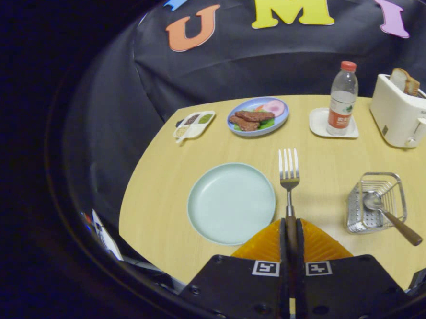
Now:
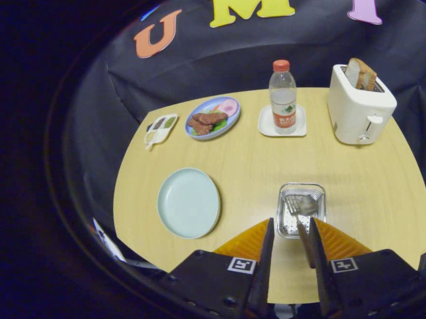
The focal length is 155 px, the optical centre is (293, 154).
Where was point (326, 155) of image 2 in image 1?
[378, 156]
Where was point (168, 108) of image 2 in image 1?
[202, 106]
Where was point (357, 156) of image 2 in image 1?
[405, 159]
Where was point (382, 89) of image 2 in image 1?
[423, 96]
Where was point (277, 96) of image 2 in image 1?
[340, 94]
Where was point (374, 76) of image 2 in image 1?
[417, 84]
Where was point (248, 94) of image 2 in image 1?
[291, 98]
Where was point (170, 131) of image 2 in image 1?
[206, 127]
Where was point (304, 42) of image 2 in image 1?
[344, 52]
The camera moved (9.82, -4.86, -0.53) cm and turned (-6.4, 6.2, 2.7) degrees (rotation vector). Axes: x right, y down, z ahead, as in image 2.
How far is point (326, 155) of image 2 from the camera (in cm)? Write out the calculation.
Match in image 1: (378, 156)
Lens distortion: too large to triangulate
Depth ≈ 39.1 cm
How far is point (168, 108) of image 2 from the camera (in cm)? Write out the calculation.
Match in image 1: (202, 106)
Lens distortion: too large to triangulate
Depth ≈ 54.2 cm
